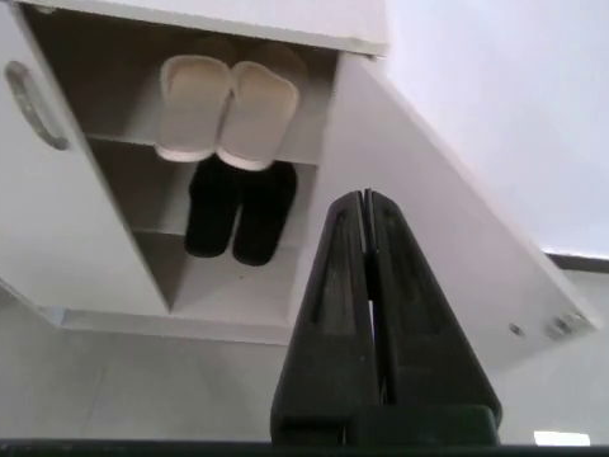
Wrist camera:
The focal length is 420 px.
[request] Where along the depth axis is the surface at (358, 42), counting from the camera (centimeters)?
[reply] 34.0 centimetres, roughly.
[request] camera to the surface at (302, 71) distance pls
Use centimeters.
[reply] It's 63.3 centimetres away.
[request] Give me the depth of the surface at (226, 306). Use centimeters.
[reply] About 92.3 centimetres from the camera.
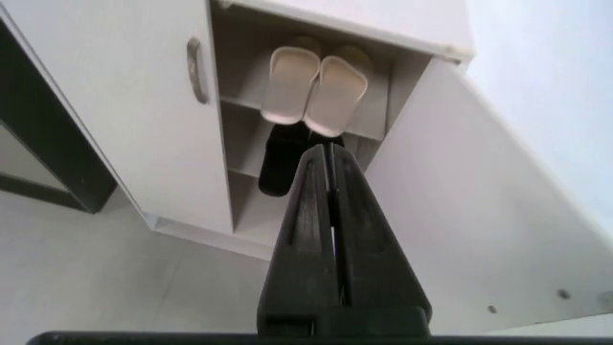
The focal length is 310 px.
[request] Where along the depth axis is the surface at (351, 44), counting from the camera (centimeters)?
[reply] 64.1 centimetres, roughly.
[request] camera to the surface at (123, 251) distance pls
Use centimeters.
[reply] It's 97.8 centimetres away.
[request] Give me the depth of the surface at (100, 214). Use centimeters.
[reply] About 103.1 centimetres from the camera.
